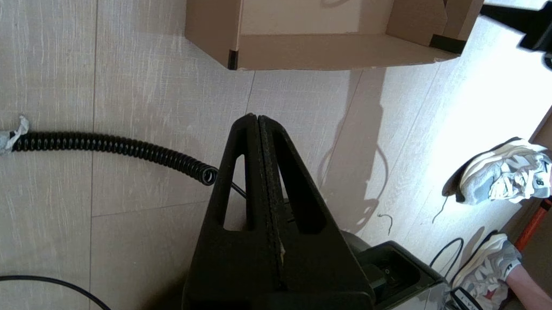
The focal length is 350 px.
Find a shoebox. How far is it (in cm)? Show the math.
Location: (299, 6)
Endpoints: (186, 6), (480, 6)
Apparent span = 480 - 186 = 294 px
Physical span ~ 33.9 cm
Distance = focal length * physical span / apparent span = 350 * 33.9 / 294 = 40.4 cm
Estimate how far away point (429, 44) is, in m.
0.46
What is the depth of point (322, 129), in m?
0.56
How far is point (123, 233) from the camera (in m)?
0.48
